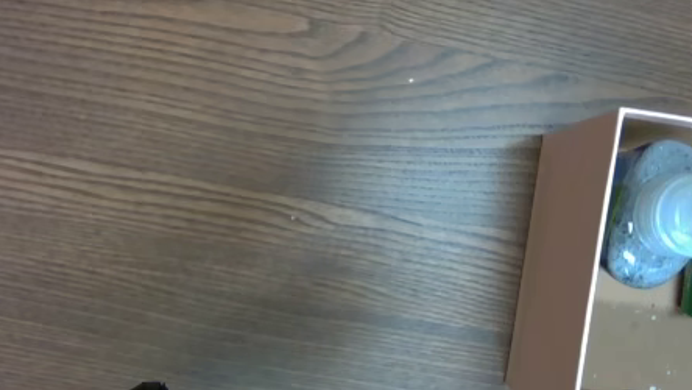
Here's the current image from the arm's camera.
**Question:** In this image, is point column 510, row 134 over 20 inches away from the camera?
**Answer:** no

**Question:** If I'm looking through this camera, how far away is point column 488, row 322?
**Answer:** 13.8 inches

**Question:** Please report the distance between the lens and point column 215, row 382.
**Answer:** 13.7 inches

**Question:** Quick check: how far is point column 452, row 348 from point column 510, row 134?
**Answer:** 6.2 inches

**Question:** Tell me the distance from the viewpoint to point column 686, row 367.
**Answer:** 13.7 inches

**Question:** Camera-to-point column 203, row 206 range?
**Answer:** 13.8 inches

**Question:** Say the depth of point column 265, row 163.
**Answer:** 13.9 inches

